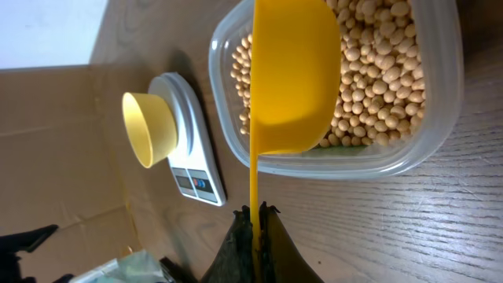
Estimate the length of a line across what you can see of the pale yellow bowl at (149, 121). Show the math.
Real size ~ 10.0 cm
Edges: (139, 94), (161, 159)
Apparent size = sqrt((161 - 139)**2 + (159 - 94)**2) = 69 px
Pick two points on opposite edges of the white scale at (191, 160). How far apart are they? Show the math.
Real size ~ 21.7 cm
Edges: (167, 73), (203, 201)
Apparent size = sqrt((203 - 167)**2 + (201 - 73)**2) = 133 px
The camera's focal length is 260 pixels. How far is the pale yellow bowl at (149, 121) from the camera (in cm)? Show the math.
Distance = focal length * real size / apparent size = 260 * 10.0 / 69 = 37.7 cm
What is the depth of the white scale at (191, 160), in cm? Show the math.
Distance = focal length * real size / apparent size = 260 * 21.7 / 133 = 42.4 cm
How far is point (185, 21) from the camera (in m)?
0.363
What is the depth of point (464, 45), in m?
0.142
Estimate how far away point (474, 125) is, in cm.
14.7
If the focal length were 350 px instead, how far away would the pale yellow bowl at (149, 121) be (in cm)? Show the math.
Distance = focal length * real size / apparent size = 350 * 10.0 / 69 = 50.7 cm
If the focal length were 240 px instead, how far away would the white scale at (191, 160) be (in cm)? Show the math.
Distance = focal length * real size / apparent size = 240 * 21.7 / 133 = 39.2 cm
